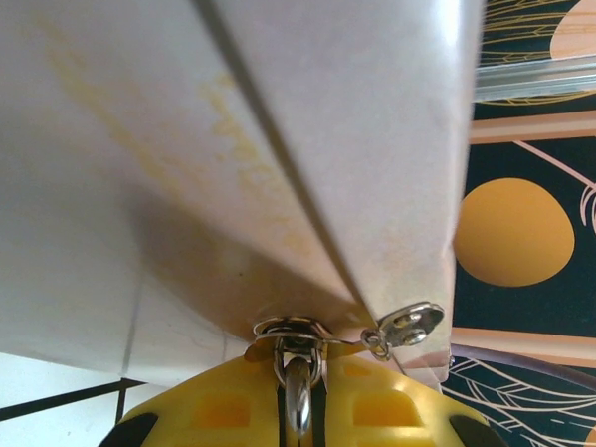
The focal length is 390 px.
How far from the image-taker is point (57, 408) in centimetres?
13.8

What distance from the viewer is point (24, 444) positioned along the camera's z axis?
0.127 m

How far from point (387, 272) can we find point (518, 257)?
0.649m

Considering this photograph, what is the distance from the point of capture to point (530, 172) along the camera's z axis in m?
0.636

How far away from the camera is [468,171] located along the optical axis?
670 millimetres

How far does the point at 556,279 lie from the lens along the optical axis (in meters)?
0.594

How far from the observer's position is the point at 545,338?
583mm

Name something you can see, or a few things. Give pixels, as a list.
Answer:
- padlock [298, 404]
- pink tin [280, 135]

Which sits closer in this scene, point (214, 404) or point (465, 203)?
point (214, 404)

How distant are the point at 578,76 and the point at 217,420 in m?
0.773

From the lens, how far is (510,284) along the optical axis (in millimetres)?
614

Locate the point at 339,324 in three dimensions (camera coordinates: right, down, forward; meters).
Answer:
(0.008, 0.020, 0.078)

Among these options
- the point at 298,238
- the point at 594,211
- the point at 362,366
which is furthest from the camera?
the point at 594,211

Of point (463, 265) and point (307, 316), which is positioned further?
point (463, 265)

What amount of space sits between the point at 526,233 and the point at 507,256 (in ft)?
0.153

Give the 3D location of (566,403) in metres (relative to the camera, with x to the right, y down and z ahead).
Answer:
(0.387, 0.259, 0.559)

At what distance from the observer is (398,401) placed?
0.228 ft
